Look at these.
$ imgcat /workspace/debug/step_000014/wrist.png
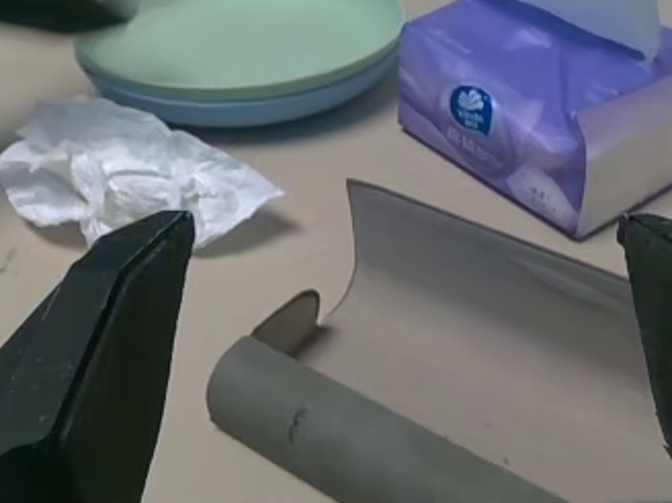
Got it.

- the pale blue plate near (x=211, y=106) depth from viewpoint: 0.383 metres.
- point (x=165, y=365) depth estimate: 0.111 metres.
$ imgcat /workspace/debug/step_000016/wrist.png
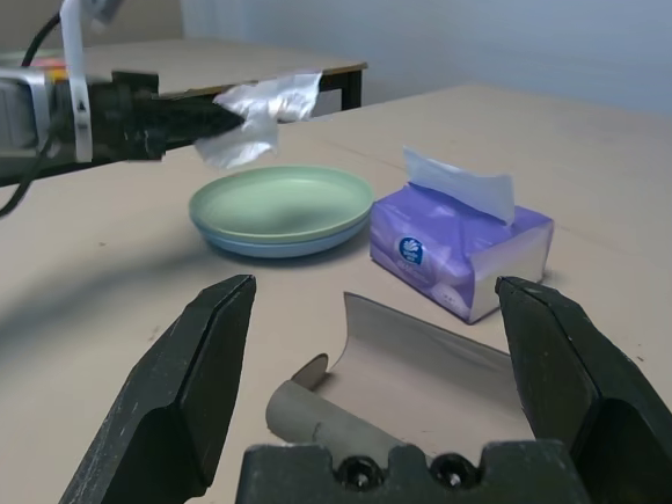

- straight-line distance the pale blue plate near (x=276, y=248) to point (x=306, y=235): 0.029 metres.
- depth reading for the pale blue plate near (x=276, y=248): 0.399 metres.
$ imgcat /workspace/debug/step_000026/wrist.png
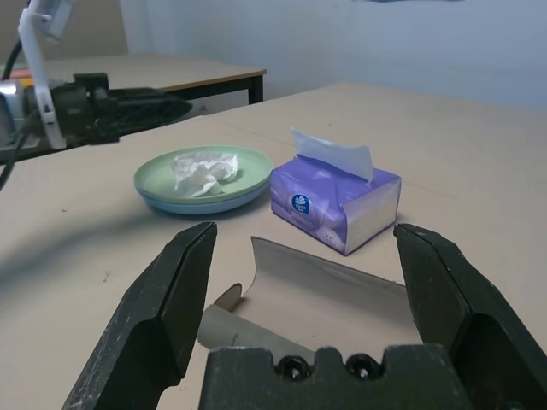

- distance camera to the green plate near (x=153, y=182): 0.460 metres.
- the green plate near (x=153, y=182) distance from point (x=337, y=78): 1.380 metres.
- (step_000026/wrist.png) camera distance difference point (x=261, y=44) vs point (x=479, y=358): 1.772 metres.
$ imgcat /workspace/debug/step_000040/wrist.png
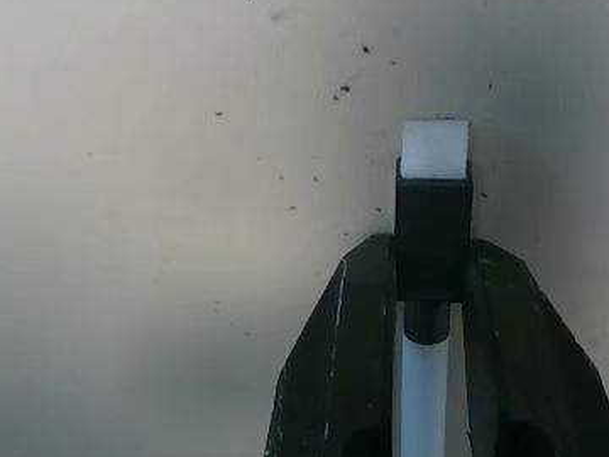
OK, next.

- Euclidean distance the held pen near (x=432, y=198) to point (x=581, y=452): 0.048 metres.
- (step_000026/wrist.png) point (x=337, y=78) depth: 1.618 metres.
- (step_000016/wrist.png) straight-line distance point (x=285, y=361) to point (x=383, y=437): 0.100 metres.
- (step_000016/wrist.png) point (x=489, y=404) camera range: 0.266 metres.
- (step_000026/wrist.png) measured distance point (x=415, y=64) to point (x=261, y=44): 0.871 metres.
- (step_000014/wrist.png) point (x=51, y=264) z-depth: 0.326 metres.
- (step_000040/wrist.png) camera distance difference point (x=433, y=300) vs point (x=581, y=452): 0.042 metres.
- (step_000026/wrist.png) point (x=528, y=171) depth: 0.528 metres.
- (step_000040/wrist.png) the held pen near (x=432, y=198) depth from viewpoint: 0.109 metres.
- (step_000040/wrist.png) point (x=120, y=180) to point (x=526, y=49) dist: 0.069 metres.
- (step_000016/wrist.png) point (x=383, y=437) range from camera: 0.228 metres.
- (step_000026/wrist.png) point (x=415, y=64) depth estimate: 1.336 metres.
